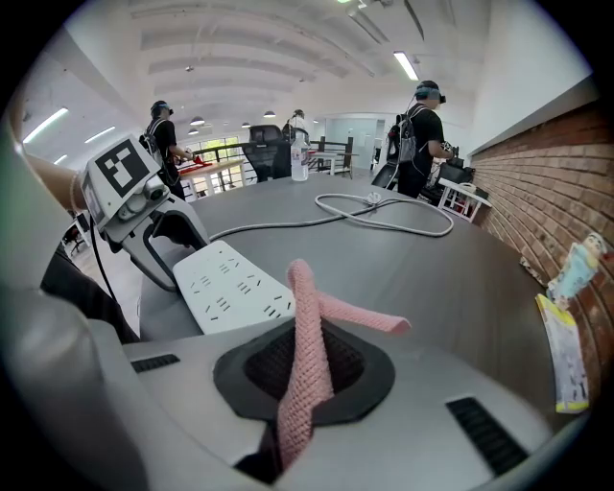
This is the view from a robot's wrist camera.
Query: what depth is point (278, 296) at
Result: 0.130 meters
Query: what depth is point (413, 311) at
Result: 0.142 meters
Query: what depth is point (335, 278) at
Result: 0.186 meters
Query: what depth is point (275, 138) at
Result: 1.121 meters
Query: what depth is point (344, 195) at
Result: 0.452 meters
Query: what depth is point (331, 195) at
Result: 0.450 meters
